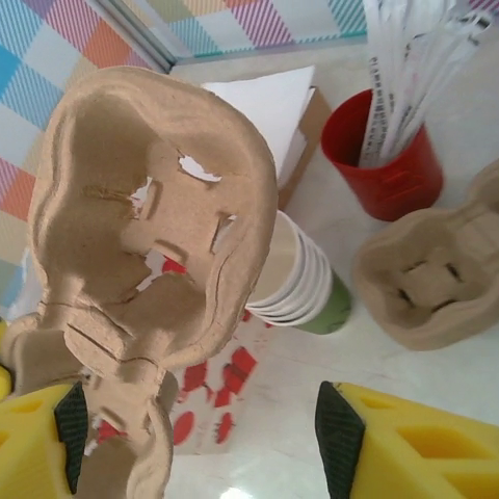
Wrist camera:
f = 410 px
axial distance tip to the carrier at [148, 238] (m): 0.11
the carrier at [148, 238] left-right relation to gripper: left
